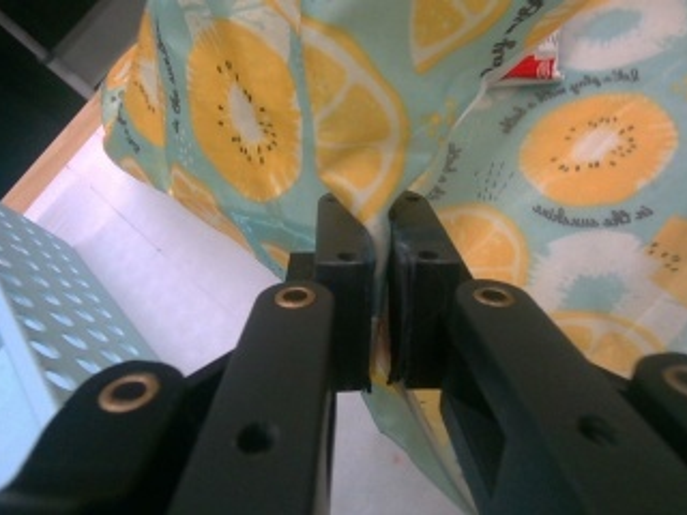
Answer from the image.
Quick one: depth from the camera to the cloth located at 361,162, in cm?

10.6 cm.

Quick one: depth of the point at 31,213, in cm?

32.5 cm.

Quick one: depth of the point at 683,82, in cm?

15.7 cm.

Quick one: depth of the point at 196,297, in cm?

21.5 cm.

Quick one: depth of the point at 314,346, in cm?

6.7 cm.

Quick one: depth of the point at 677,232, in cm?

13.8 cm.

